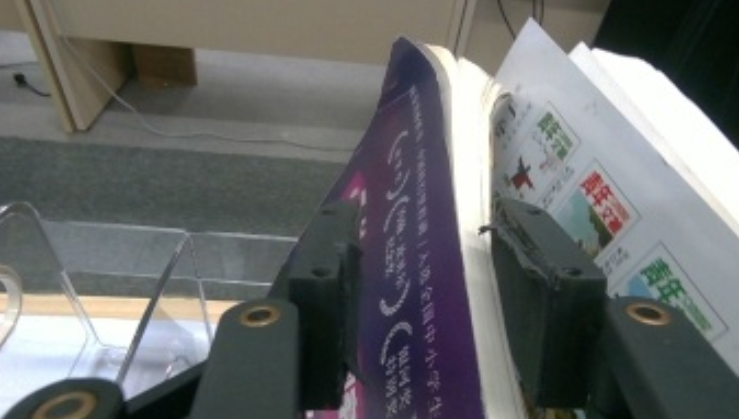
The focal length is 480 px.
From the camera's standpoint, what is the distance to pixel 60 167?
1.42m

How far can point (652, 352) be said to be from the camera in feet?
0.20

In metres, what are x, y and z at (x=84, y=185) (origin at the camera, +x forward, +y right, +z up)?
(1.373, -0.811, 0.069)

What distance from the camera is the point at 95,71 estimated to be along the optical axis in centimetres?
156.4

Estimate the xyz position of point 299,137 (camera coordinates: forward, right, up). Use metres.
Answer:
(1.671, -0.244, 0.253)

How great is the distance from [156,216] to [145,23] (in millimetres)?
543

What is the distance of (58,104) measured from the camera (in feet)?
4.92

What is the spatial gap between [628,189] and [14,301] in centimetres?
27.8

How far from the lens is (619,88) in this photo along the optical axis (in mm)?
151

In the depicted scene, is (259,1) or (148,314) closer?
(148,314)

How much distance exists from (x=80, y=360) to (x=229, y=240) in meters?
0.16

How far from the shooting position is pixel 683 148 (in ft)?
0.41

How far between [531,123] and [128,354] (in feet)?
0.62

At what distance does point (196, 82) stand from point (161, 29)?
511mm

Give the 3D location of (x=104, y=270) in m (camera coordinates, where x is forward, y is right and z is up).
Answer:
(0.277, -0.152, -0.035)

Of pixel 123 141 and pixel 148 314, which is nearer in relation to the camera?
pixel 148 314

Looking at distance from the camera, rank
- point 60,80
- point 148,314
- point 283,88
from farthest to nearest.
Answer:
1. point 283,88
2. point 60,80
3. point 148,314

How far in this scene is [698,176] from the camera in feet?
0.38

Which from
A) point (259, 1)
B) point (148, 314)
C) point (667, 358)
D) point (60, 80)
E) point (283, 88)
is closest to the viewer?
point (667, 358)

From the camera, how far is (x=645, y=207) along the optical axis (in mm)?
121

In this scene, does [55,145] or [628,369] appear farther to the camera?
[55,145]

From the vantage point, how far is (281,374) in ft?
0.19

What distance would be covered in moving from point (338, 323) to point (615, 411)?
0.141 feet
